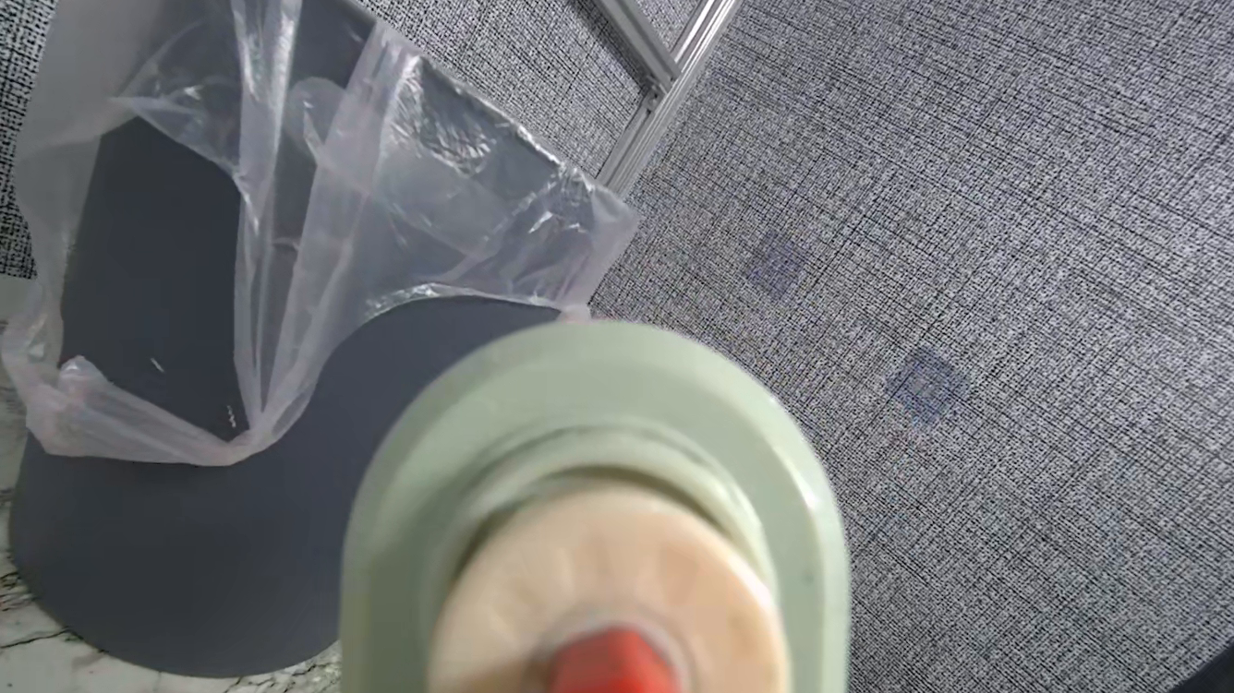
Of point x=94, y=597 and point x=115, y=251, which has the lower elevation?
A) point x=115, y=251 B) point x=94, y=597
B
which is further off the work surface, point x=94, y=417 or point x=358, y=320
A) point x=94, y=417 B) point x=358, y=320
B
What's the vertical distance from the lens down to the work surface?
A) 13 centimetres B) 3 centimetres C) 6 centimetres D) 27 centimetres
D
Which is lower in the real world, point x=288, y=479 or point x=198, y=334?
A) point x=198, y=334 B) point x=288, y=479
B
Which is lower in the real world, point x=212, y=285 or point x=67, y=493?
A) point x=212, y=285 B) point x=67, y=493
B
